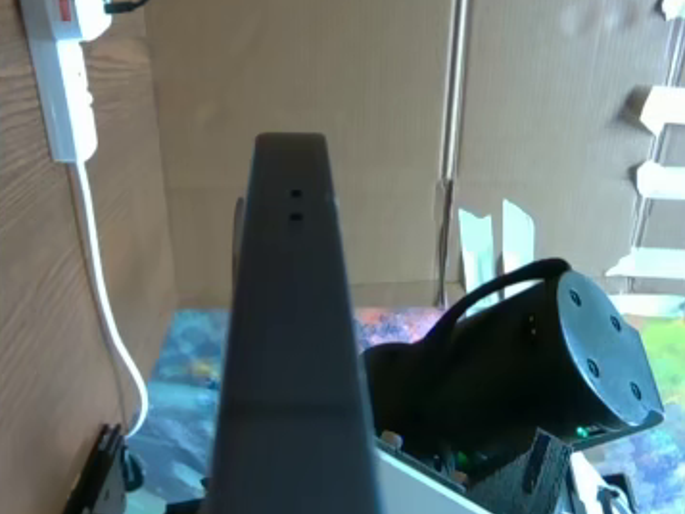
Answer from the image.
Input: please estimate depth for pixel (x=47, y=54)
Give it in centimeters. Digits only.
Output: 49.3
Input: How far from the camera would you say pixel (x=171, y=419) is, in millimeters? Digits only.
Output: 1131
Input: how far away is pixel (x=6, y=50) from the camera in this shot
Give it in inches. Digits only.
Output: 17.8
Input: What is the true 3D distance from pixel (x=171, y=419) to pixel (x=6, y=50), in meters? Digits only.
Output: 0.823
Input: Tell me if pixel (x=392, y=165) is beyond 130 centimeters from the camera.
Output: No.
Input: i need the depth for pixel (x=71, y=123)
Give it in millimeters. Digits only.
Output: 520
